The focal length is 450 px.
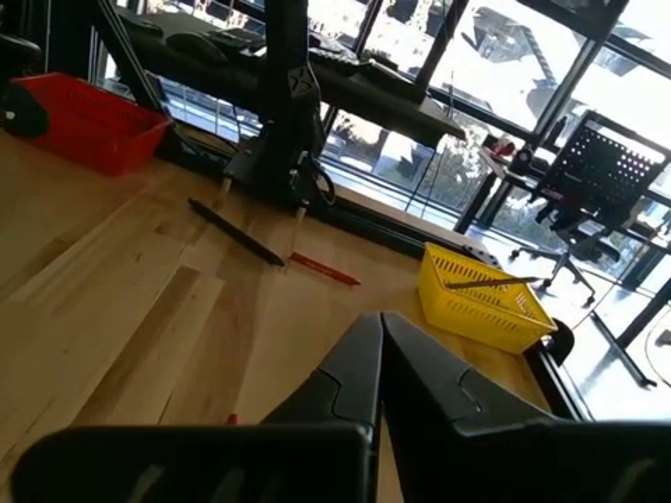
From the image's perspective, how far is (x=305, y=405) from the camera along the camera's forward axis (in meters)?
0.063

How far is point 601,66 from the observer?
329.8 cm

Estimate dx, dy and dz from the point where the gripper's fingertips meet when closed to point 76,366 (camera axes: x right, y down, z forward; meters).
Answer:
(-0.179, 0.056, 0.184)

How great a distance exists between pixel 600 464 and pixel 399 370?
49 millimetres

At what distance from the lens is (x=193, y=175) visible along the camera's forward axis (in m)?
0.600

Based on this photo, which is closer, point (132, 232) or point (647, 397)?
point (132, 232)

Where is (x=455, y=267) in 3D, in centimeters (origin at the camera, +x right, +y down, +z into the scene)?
(15.6, 2.1, 59.1)

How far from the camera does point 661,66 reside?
127.14 inches

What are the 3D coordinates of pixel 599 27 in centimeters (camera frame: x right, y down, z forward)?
(190.6, -162.3, 322.5)

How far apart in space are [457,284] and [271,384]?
31.0cm

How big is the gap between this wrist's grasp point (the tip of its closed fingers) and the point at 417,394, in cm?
3.8

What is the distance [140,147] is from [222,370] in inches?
12.47

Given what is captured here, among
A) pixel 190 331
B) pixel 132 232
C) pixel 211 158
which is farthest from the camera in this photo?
pixel 211 158

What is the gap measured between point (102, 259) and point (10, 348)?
0.120 metres

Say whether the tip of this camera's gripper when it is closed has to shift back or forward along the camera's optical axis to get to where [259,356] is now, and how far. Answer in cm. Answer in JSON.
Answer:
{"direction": "forward", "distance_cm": 25.8}

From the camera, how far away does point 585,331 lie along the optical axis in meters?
2.913

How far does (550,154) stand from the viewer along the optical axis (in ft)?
11.541

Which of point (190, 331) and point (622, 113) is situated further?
point (622, 113)

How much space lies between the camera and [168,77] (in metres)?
0.926

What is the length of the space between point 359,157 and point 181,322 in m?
3.323

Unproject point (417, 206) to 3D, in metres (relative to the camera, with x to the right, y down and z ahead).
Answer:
(0.641, -0.356, 3.547)

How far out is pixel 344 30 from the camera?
297.5cm

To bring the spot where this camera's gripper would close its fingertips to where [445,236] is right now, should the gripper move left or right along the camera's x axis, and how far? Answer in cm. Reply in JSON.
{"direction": "right", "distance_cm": 17.4}

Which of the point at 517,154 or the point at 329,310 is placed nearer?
the point at 329,310

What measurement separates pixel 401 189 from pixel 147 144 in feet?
10.402

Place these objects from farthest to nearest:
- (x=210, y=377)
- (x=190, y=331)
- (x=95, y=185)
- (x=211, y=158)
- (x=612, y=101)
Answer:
(x=612, y=101) → (x=211, y=158) → (x=95, y=185) → (x=190, y=331) → (x=210, y=377)

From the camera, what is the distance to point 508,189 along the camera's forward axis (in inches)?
135.33
